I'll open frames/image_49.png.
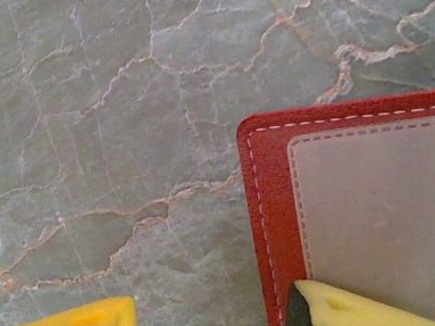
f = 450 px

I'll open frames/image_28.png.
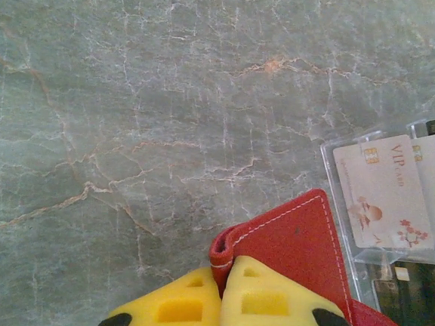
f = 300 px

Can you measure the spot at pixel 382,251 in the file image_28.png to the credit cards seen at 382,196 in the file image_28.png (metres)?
0.044 meters.

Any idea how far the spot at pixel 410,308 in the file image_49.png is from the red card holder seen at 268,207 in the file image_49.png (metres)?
0.034 meters.

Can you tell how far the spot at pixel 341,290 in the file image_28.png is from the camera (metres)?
0.131 meters.

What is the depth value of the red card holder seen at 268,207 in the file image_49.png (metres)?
0.098 meters.

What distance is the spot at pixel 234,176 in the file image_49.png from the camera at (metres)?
0.102 meters.

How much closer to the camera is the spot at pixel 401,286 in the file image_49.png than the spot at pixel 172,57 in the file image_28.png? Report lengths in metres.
0.094 meters.

